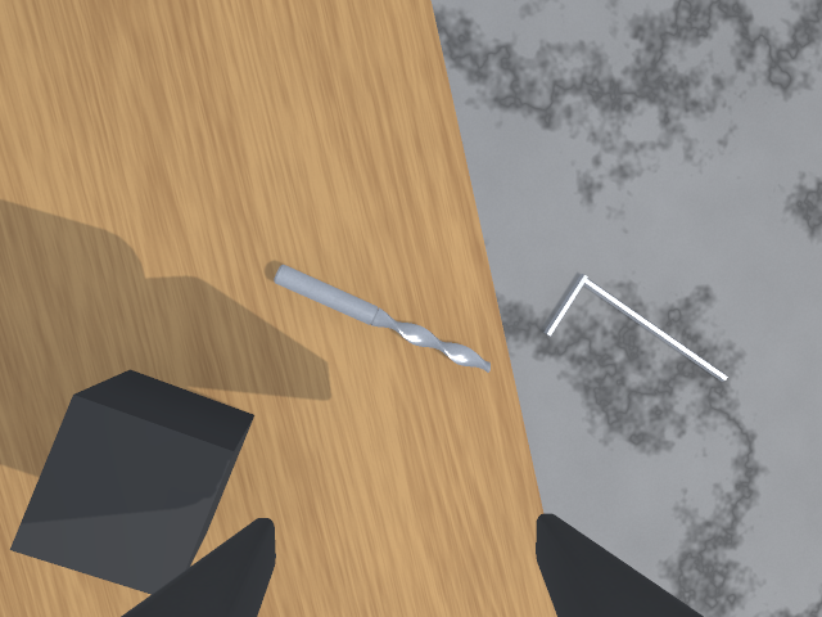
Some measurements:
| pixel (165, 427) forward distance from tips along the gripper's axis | 23 millimeters |
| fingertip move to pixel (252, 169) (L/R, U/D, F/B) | left 49 millimeters; up 86 millimeters; forward 74 millimeters |
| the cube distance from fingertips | 72 millimeters |
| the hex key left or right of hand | right |
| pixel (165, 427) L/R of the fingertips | left |
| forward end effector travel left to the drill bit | 67 millimeters |
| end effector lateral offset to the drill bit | left 10 millimeters |
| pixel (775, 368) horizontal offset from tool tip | right 137 millimeters |
